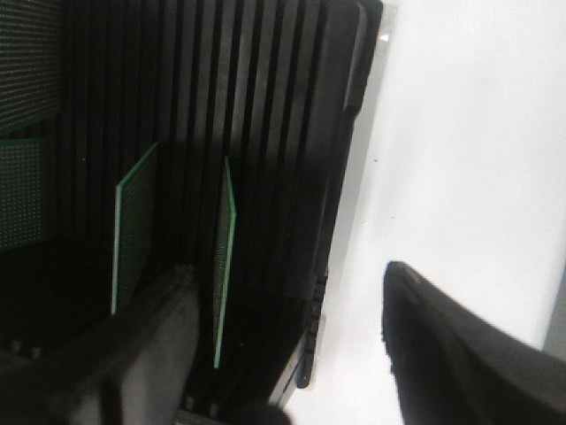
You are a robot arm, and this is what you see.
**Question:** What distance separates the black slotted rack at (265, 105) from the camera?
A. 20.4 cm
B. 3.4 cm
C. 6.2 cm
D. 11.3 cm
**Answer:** A

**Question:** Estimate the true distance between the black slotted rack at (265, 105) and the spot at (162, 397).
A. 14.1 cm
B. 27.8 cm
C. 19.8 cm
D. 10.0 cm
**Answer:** A

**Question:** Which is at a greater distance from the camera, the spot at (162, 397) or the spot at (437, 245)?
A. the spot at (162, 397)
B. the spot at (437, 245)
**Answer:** B

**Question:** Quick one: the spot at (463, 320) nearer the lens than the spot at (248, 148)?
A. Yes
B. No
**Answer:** A

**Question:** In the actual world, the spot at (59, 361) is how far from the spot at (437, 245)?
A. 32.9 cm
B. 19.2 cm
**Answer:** B

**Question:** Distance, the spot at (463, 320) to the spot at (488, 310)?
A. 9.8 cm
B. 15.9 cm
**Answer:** B

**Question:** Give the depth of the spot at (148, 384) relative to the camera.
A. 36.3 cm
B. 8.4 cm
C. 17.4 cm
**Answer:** B

